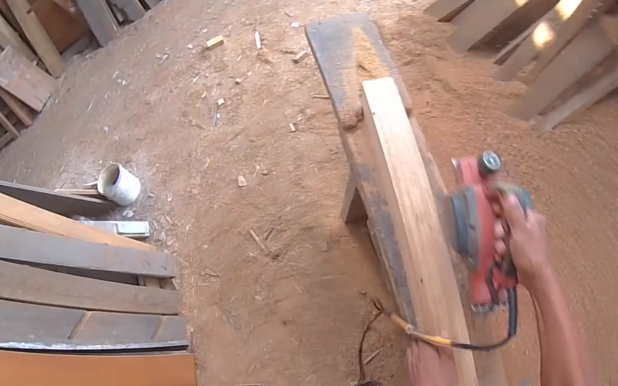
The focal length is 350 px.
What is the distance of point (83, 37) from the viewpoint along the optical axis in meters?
2.320

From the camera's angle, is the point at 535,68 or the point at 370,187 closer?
the point at 370,187

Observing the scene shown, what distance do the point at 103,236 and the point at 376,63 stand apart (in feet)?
4.040

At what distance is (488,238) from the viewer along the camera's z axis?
1.593 ft

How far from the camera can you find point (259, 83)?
1826 millimetres

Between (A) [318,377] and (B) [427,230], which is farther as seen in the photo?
(A) [318,377]

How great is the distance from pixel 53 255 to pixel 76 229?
20.0 cm

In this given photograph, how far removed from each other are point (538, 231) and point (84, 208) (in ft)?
6.211

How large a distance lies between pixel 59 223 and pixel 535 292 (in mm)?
1400

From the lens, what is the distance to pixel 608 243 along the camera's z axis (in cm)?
71.5

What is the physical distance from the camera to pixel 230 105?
5.926 feet

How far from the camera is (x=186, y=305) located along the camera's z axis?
1418mm

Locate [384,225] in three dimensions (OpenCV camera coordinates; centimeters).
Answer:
(16.3, 7.0, 72.9)

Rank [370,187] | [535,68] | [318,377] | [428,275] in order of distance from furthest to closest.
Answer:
[318,377] > [535,68] > [370,187] > [428,275]

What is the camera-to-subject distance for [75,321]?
84.3 centimetres

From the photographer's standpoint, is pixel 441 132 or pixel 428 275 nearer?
pixel 428 275

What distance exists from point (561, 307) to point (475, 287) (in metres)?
0.175

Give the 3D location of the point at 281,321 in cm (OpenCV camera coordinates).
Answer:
(-11.8, 53.2, 135.9)

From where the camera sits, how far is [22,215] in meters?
0.841

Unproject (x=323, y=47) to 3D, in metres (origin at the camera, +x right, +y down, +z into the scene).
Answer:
(0.034, -0.397, 0.875)

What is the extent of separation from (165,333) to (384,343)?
0.897m

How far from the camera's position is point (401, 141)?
2.172 ft

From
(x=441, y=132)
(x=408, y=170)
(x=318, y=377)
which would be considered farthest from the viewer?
(x=441, y=132)
